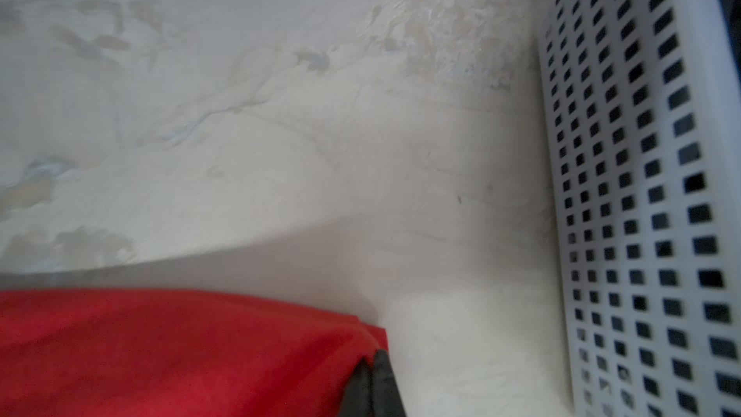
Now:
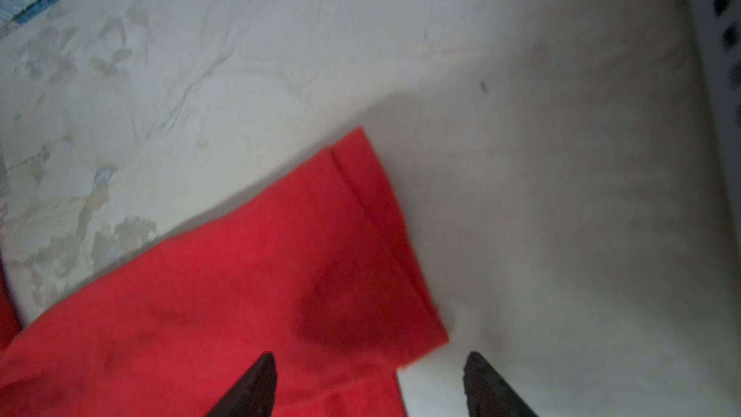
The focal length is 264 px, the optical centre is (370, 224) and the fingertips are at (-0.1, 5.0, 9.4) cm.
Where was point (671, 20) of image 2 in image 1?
[545, 193]
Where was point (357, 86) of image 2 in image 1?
[378, 172]
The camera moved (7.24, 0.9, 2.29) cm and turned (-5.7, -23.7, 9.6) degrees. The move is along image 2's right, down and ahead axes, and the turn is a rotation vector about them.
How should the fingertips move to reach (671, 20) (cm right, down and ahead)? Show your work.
In image 1: (545, 193)
Lens distortion: small
Corrected for the turn = (545, 193) rotated by (5.7, 23.7, -9.6) degrees = (773, 83)
Disparity in x = 773 − 671 = 102 px
Pixels from centre = 773 − 370 = 403 px
Depth = (focal length × move right − pixels from centre × move ahead) ÷ disparity = (264 × 7.24 − 403 × 2.29) ÷ 102 = (1911.36 − 922.87) ÷ 102 = 988.49 ÷ 102 = 9.7 cm
Right of the camera ≈ 11.1 cm
Down from the camera ≈ -7.1 cm
From the fingertips = (right, down, depth) − fingertips = (11.1, -7.1, 9.7) − (-0.1, 5.0, 9.4) = (11.2, -12.1, 0.3) cm
Between the fingers? no
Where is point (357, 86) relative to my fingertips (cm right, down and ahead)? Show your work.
In image 1: (378, 172)
Lens distortion: small
Corrected for the turn = (378, 172) rotated by (5.7, 23.7, -9.6) degrees = (484, 126)
Disparity in x = 484 − 357 = 127 px
Pixels from centre = 484 − 370 = 114 px
Depth = (focal length × move right − pixels from centre × move ahead) ÷ disparity = (264 × 7.24 − 114 × 2.29) ÷ 127 = (1911.36 − 261.06) ÷ 127 = 1650.3 ÷ 127 = 13.0 cm
Right of the camera ≈ -0.7 cm
Down from the camera ≈ -6.4 cm
From the fingertips = (right, down, depth) − fingertips = (-0.7, -6.4, 13.0) − (-0.1, 5.0, 9.4) = (-0.6, -11.4, 3.6) cm
Between the fingers? no
